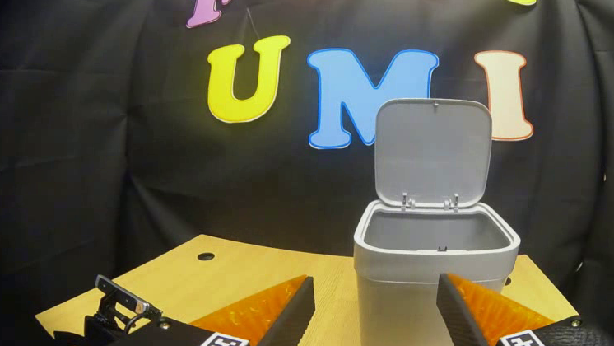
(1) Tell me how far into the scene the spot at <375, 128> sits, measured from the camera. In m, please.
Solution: 0.402 meters.
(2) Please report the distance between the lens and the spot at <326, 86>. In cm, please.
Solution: Roughly 65.7 centimeters.
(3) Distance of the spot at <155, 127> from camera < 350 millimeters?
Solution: no
